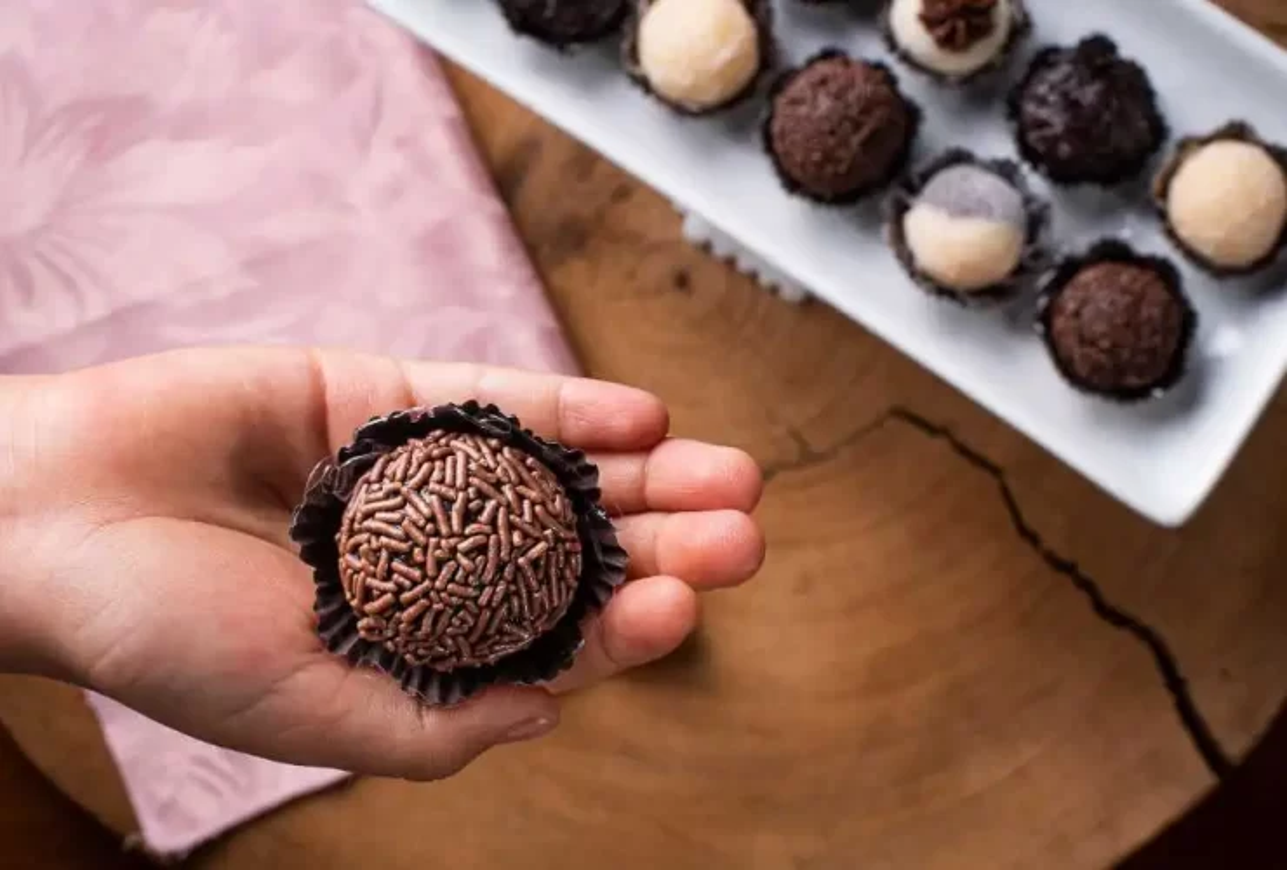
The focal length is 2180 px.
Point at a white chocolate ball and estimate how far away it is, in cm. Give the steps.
Pixel: (967, 228)
Opposite edges: (953, 289), (981, 167)
Apparent span = √((981 − 953)² + (289 − 167)²) = 125 px
Actual span ≈ 2.5 cm
Depth = focal length × actual span / apparent span = 2180 × 2.5 / 125 = 43.6 cm
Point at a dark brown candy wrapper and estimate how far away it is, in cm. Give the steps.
Pixel: (506, 667)
Opposite edges: (294, 514), (614, 590)
Apparent span = √((614 − 294)² + (590 − 514)²) = 329 px
Actual span ≈ 5.9 cm
Depth = focal length × actual span / apparent span = 2180 × 5.9 / 329 = 39.1 cm
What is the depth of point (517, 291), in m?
0.47
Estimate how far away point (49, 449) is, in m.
0.39
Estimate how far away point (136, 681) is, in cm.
38.4
